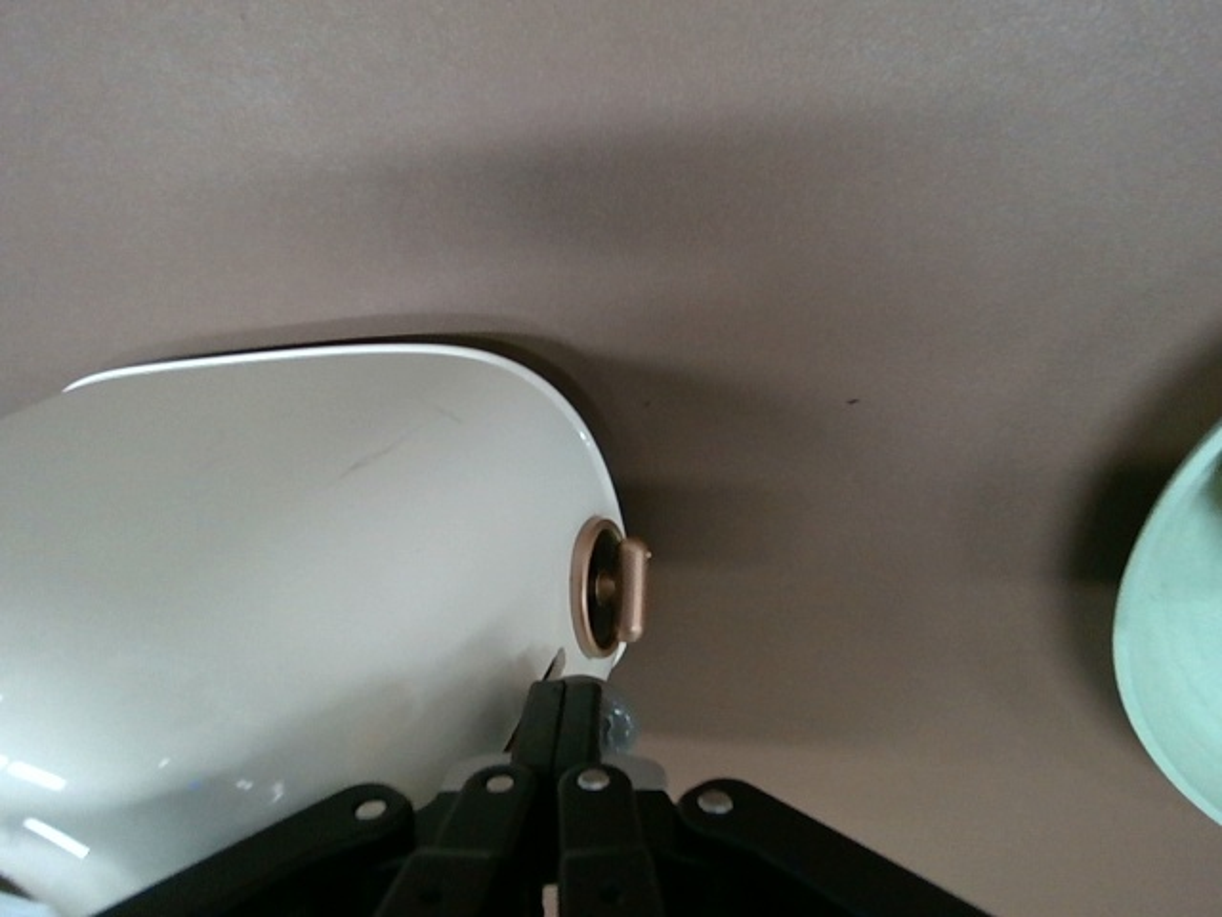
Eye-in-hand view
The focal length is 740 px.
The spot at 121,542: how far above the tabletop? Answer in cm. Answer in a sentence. Its height is 11.6 centimeters.
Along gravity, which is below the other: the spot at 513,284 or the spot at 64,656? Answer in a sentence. The spot at 513,284 is lower.
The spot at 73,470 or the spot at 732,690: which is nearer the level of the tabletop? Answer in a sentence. The spot at 732,690 is lower.
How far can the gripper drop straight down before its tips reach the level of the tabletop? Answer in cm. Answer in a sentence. I'd estimate 10.0 centimeters.
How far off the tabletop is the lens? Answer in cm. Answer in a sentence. It's 20.6 centimeters up.
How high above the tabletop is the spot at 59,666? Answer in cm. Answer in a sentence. Its height is 14.3 centimeters.
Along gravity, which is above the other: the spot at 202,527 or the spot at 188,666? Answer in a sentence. It's the spot at 188,666.
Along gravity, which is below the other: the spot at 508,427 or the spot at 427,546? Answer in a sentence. It's the spot at 508,427.
